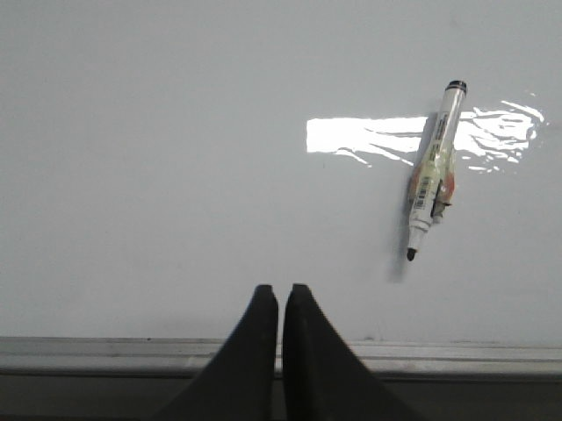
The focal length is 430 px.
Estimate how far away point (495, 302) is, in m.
0.291
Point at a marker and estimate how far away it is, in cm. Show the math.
Position in the image: (432, 183)
Edges: (418, 166), (453, 175)
Apparent size = √((453 − 418)² + (175 − 166)²) = 36 px
True size ≈ 2.6 cm
Depth = focal length × true size / apparent size = 430 × 2.6 / 36 = 31.1 cm
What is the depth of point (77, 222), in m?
0.302
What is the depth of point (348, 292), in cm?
29.0
